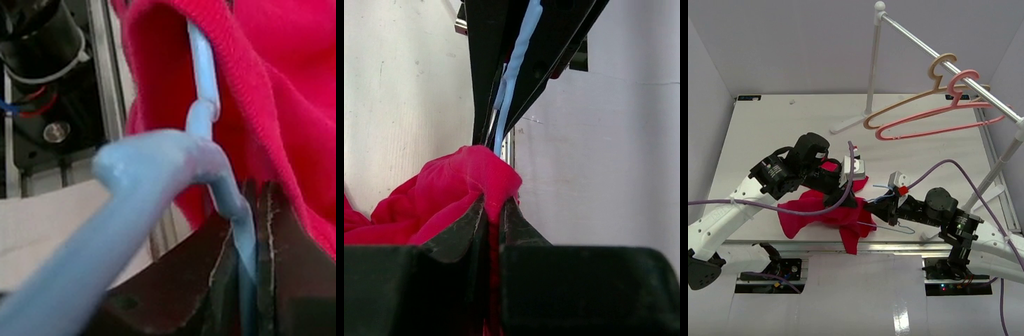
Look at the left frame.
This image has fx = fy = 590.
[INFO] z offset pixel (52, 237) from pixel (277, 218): 31 cm
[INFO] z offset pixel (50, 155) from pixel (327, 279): 38 cm
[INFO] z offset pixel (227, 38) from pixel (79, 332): 7 cm
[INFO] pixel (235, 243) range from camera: 11 cm
